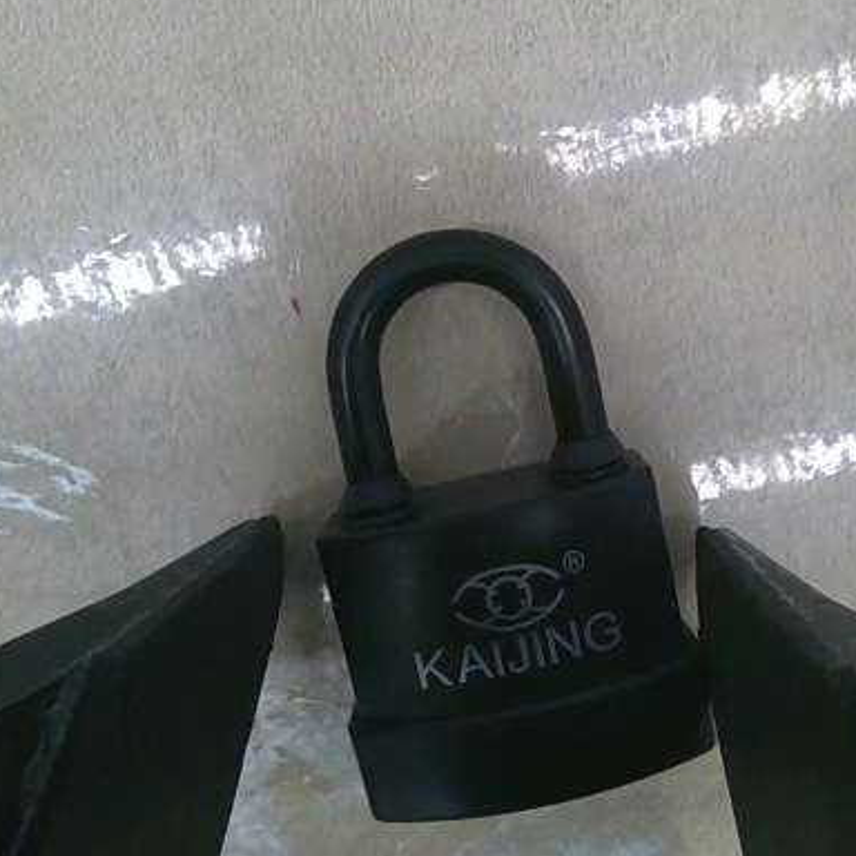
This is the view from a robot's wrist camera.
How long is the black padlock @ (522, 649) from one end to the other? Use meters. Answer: about 0.088 meters
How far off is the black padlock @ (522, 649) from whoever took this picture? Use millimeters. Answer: about 129 millimeters
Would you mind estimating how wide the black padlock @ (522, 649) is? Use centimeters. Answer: about 5.2 centimeters
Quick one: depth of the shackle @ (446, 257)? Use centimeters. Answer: about 13.3 centimeters
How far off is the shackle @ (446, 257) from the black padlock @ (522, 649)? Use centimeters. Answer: about 6.0 centimeters
